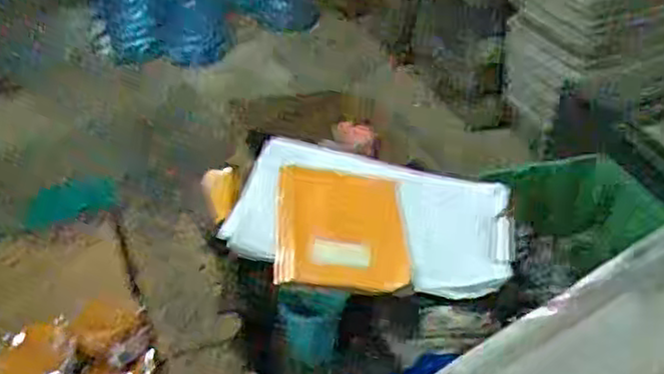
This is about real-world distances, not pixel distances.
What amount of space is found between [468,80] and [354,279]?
154.6cm

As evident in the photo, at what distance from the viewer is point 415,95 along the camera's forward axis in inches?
90.41

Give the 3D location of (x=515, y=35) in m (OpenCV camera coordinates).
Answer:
(0.533, -0.441, 2.170)

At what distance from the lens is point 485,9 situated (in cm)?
220.0

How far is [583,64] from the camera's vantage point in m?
2.11

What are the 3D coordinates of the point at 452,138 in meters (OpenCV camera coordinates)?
(0.367, -0.148, 2.272)

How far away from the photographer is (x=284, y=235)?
85.8 cm

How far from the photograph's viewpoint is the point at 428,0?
225.2 cm

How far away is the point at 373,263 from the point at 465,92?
1506mm

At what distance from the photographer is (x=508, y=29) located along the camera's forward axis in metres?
2.17

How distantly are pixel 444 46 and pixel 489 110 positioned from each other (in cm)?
24.0

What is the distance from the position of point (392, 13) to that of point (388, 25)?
63 mm

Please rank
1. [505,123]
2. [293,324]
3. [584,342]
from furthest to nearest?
[505,123]
[293,324]
[584,342]

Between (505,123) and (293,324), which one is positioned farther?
(505,123)

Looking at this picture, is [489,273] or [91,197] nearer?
[489,273]

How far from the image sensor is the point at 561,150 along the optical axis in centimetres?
215.2

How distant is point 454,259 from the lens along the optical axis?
904 millimetres

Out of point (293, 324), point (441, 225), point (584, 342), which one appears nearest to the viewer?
point (584, 342)

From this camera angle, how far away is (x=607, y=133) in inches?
82.00

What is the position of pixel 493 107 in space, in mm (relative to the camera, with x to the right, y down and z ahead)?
(490, -242, 2263)

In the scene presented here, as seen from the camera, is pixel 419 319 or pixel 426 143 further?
pixel 426 143

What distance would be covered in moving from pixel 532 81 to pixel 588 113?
18.4 cm

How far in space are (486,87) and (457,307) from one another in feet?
4.97
